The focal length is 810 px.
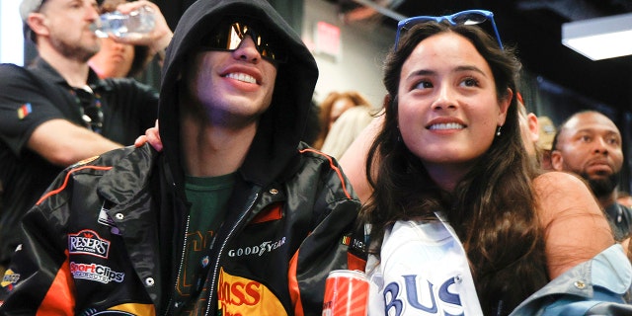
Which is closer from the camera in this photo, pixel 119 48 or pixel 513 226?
pixel 513 226

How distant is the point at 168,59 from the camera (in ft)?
7.12

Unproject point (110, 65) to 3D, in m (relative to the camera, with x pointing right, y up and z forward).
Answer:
(-0.91, 0.41, 3.58)

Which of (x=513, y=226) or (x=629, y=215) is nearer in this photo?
(x=513, y=226)

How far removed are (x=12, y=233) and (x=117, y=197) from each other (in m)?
0.83

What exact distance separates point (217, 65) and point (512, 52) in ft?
2.51

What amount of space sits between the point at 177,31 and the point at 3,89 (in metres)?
0.95

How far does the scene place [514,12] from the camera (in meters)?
6.44

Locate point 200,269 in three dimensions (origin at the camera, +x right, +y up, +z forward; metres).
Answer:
(-0.29, -0.28, 2.01)

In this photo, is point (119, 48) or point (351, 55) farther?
point (351, 55)

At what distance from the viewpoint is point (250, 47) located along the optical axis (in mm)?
2131

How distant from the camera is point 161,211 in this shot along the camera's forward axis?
2.05m

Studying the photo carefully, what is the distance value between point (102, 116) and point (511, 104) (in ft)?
5.26

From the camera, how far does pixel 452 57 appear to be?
6.40 feet

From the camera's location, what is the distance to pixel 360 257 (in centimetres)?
200

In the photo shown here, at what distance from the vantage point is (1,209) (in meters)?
2.71

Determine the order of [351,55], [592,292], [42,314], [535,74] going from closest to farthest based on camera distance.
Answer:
[592,292]
[42,314]
[351,55]
[535,74]

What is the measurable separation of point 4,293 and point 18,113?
3.14 feet

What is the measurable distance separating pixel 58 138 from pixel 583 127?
269 cm

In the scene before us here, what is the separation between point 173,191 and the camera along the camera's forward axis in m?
2.07

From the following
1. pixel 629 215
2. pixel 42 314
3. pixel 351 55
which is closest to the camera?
pixel 42 314

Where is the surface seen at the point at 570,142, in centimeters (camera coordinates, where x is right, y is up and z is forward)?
(131, 8, 417)

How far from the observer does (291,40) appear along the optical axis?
7.14 ft
